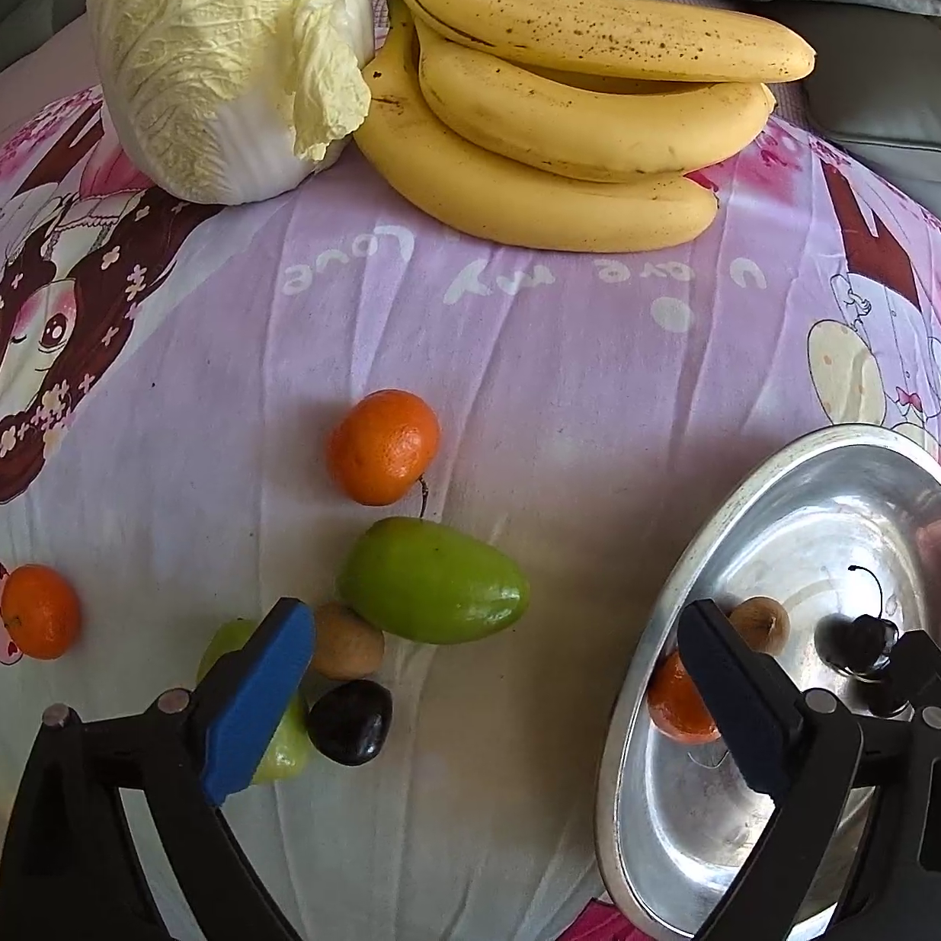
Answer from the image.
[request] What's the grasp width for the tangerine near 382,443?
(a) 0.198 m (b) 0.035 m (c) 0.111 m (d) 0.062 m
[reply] (b) 0.035 m
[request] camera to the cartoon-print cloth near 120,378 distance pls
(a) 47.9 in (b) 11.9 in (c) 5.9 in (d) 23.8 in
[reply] (c) 5.9 in
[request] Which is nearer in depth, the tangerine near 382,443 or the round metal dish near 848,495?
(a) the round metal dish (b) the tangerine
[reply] (b) the tangerine
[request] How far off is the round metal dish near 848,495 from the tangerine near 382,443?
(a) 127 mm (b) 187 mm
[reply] (b) 187 mm
